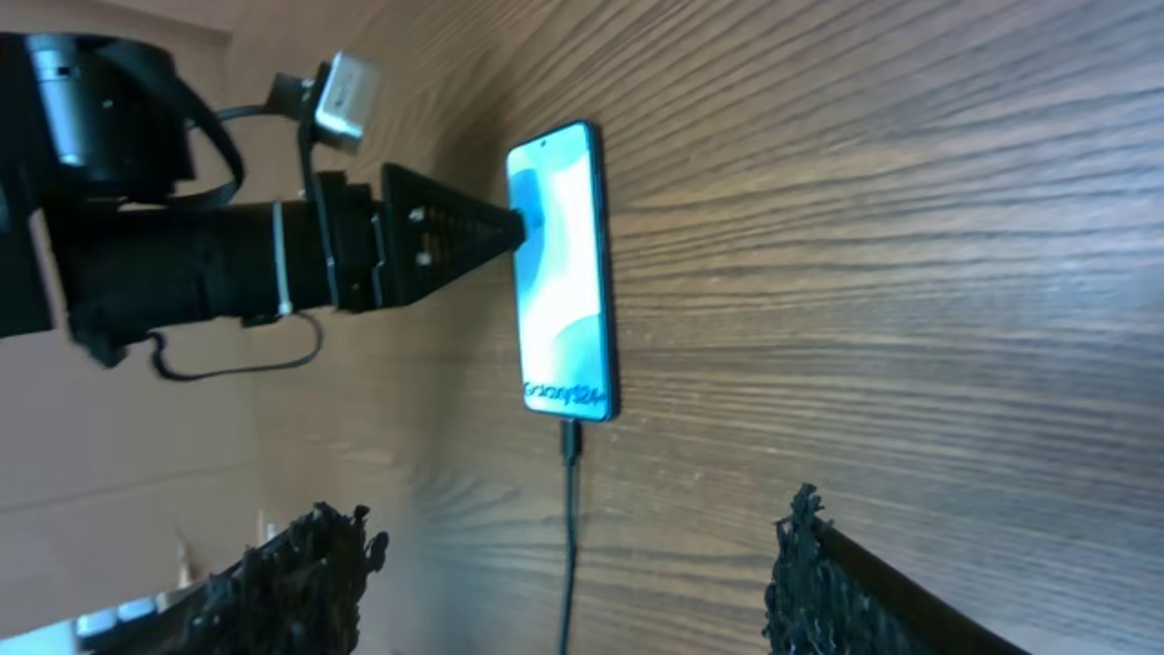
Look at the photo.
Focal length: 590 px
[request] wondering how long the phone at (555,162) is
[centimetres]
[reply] 16 cm end to end.
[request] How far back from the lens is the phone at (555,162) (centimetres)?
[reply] Close to 33 cm.
